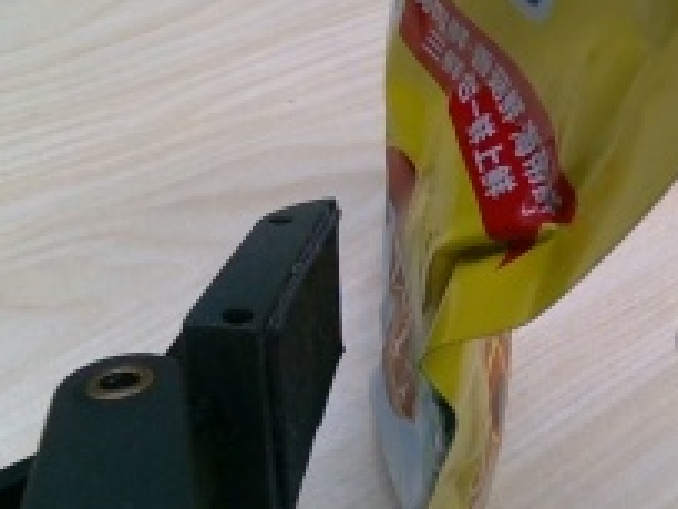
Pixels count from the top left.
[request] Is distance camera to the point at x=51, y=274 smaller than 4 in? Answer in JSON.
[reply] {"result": false}
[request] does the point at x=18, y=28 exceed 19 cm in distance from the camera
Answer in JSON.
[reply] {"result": true}
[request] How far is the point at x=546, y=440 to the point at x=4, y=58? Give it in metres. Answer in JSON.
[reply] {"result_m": 0.222}
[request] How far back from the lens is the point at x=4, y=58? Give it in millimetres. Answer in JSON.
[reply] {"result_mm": 271}
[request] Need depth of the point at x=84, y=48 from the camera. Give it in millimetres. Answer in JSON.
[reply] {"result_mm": 276}
